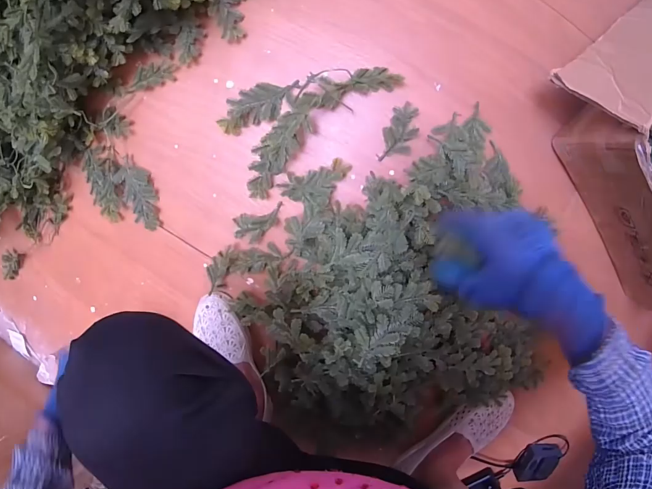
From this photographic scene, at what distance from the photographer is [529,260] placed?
263 millimetres

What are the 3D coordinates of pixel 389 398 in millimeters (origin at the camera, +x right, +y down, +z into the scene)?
(91, 210, 488)

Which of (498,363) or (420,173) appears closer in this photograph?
(420,173)

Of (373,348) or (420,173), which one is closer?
(373,348)

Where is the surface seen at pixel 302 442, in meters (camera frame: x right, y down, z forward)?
(-0.032, 0.335, 0.580)

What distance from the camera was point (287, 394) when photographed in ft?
1.787

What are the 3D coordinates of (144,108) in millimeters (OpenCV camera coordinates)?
(-278, -215, 517)

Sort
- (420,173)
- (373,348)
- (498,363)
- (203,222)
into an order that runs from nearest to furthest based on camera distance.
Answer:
1. (373,348)
2. (420,173)
3. (498,363)
4. (203,222)

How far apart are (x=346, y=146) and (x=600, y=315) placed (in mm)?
377

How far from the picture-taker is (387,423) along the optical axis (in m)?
0.505

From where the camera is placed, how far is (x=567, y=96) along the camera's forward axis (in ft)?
1.468

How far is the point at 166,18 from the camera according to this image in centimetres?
43.7

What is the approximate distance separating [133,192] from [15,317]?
0.518 meters

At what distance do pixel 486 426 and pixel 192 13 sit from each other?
0.785m

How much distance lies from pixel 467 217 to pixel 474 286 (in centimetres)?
5.8

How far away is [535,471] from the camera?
1.810 ft

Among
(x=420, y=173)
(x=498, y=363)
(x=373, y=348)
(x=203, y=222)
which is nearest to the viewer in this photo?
(x=373, y=348)

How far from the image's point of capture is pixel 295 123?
460mm

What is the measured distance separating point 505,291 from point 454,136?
255 mm

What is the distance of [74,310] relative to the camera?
2.064ft

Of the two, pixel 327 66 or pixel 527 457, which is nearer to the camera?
pixel 327 66

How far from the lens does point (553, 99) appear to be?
0.452 meters

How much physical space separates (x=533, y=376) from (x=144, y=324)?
1.906 feet
